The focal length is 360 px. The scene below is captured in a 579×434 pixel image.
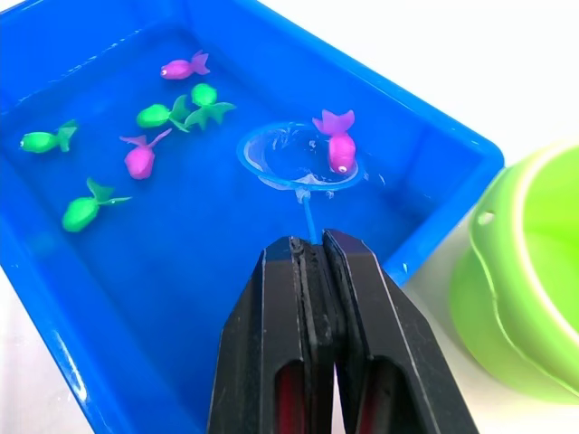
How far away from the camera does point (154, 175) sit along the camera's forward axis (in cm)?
23.0

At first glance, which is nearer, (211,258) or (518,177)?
(518,177)

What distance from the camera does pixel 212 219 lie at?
21.4 centimetres

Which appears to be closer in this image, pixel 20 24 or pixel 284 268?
pixel 284 268

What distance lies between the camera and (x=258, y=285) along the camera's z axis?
0.068 m

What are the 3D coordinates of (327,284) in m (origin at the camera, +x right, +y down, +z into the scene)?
(0.008, 0.014, 0.071)

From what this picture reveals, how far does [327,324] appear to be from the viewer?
63 millimetres

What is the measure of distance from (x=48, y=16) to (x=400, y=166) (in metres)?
0.257

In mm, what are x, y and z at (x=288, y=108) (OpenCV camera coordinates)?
(-1, -73, 242)

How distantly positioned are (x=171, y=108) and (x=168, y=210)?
0.082 m

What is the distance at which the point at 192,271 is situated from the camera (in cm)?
19.9

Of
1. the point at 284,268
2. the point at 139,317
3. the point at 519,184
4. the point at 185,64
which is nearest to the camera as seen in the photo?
the point at 284,268

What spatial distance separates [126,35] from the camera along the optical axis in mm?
282

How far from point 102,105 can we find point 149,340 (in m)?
0.178

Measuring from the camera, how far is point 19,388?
18.4cm

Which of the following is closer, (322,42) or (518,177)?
(518,177)

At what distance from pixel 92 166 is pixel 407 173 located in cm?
20.2

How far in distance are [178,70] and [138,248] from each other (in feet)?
0.454

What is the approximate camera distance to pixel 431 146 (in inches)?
7.19

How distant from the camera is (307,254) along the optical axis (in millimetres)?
79

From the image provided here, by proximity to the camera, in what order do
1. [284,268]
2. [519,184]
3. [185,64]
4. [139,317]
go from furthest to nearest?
1. [185,64]
2. [139,317]
3. [519,184]
4. [284,268]

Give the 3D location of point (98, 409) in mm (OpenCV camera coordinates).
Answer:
(-66, 67, 120)

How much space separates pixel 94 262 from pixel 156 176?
65 mm
